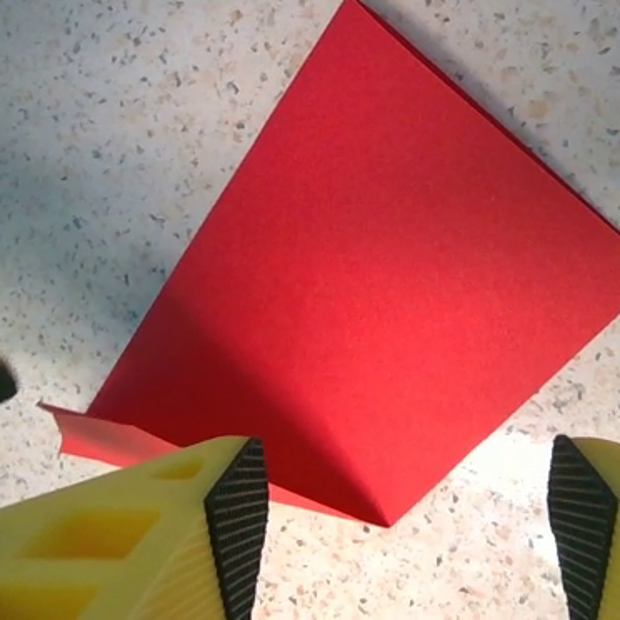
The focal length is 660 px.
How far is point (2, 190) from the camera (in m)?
0.242
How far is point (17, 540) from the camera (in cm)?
6.3
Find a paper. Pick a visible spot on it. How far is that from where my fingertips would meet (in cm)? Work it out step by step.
Where the fingertips would meet: at (408, 469), depth ~ 9.3 cm
Paper: at (390, 277), depth ~ 16.3 cm
Ahead = object depth - fingertip depth = 16.3 - 9.3 = 7.0 cm
Right of the fingertips ~ -0.3 cm
Down from the fingertips ~ -2.2 cm
Total distance = sqrt(ahead**2 + right**2 + down**2) = sqrt(7.0**2 + (-0.3)**2 + (-2.2)**2) = 7.3 cm
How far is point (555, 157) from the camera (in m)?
0.140
